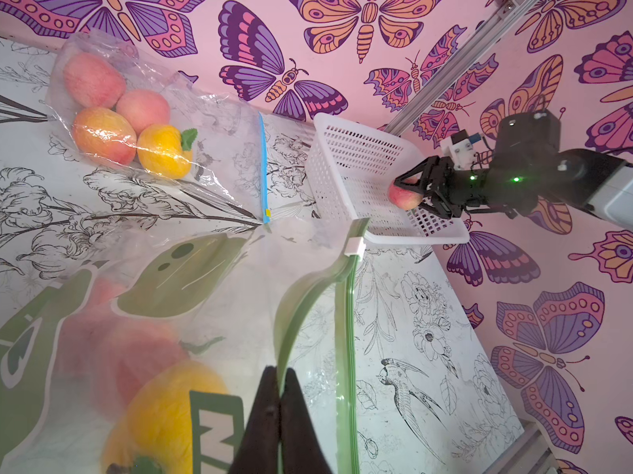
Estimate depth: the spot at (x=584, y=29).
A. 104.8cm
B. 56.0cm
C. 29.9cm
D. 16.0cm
B
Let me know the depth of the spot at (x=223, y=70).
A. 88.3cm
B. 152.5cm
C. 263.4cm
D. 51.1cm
D
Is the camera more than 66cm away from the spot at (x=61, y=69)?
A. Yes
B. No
B
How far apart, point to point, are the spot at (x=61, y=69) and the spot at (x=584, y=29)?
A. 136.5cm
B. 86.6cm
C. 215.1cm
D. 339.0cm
B
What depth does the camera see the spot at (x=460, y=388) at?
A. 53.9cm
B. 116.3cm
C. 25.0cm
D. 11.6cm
A
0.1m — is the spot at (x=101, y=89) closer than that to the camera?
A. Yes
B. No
B
